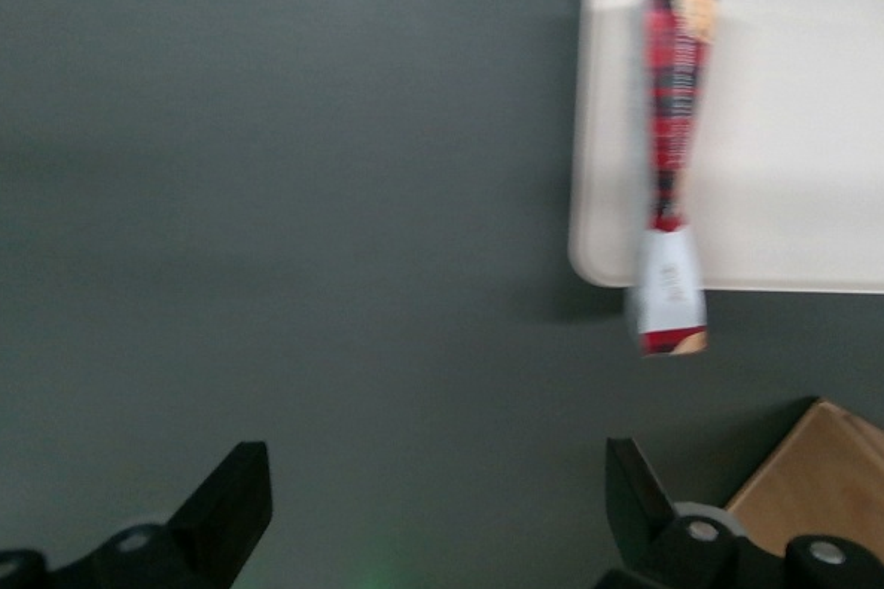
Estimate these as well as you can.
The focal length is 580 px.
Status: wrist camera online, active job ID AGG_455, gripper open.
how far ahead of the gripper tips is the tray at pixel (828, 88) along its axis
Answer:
28.3 centimeters
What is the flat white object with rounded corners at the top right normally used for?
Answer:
It is a tray, normally used for holding or carrying things.
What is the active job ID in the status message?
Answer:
The active job ID is AGG_455.
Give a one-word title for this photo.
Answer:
Workspace
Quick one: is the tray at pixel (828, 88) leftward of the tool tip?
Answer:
no
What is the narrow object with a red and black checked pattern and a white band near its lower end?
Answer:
It looks like a printed package or wrapper, seen edge-on.
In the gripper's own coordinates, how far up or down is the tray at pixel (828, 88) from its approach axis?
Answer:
13.2 centimeters up
